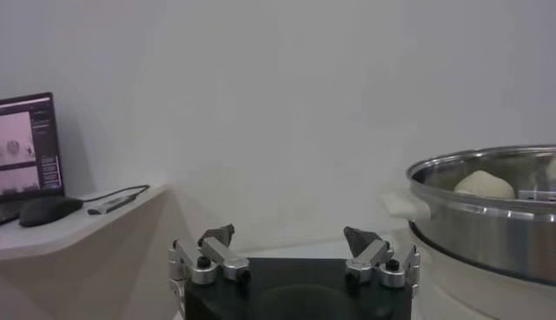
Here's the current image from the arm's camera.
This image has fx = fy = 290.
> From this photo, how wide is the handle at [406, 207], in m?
I'd put it at 0.047 meters.
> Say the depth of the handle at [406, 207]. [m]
Estimated at 0.349 meters.
